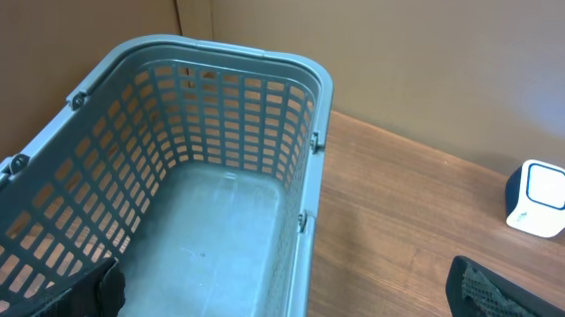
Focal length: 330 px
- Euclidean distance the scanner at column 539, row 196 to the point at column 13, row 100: 90.7 centimetres
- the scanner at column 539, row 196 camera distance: 59.5 centimetres
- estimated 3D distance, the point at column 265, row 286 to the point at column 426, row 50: 53.9 centimetres
